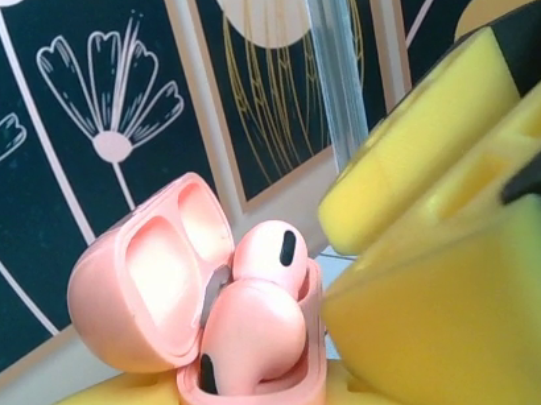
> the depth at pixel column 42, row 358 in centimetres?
About 45.2 cm.
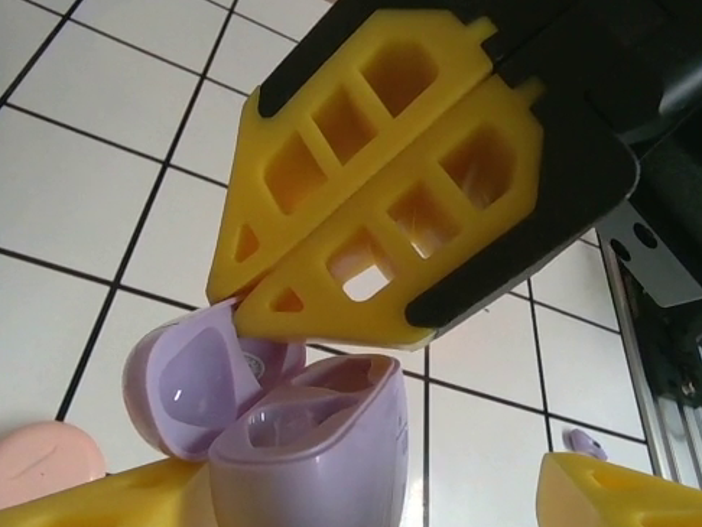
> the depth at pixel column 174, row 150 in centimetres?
About 39.1 cm.
